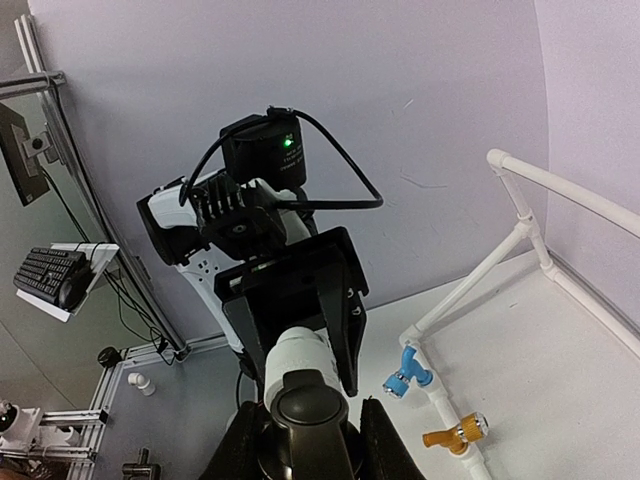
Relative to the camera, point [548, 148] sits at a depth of 28.2 inches.
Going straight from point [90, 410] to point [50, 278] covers 14.3 inches.
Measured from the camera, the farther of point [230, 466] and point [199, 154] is point [199, 154].
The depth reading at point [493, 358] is 23.6 inches.
